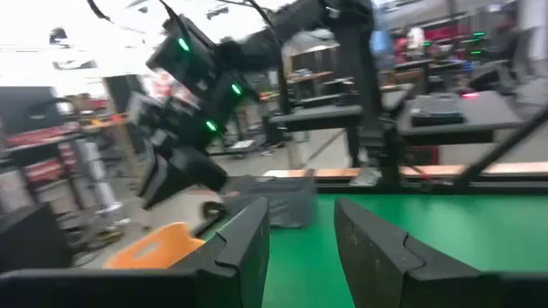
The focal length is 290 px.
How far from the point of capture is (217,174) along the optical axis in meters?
0.326

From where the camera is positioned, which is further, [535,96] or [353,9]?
[535,96]

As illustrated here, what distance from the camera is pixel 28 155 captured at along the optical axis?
9.288ft

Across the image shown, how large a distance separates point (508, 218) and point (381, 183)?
23.7 cm

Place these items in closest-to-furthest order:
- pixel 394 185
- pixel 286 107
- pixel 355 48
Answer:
1. pixel 355 48
2. pixel 394 185
3. pixel 286 107

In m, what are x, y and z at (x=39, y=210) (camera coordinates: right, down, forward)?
(-1.847, 0.449, 2.271)

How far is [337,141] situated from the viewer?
4121 millimetres

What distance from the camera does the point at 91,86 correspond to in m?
4.462

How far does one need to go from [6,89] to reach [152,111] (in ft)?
11.039

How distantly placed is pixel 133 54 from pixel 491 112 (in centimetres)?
531.8

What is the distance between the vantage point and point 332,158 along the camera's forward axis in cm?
357.9

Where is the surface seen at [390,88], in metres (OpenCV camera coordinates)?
(0.500, -0.281, 1.238)

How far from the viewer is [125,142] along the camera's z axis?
4185 mm

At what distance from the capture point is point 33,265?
80.84 inches

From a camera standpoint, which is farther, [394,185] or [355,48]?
[394,185]

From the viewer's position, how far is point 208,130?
0.373 metres

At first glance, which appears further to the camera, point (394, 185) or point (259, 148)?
point (259, 148)

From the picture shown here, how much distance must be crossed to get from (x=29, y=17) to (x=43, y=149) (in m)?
2.212

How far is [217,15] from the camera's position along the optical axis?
4.969 metres

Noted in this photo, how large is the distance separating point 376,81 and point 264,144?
4244mm

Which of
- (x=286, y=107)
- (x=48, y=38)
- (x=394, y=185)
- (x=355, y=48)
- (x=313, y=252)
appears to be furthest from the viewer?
(x=48, y=38)

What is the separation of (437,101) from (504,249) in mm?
802

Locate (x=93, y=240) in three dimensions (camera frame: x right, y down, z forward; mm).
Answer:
(-1776, 851, 2830)
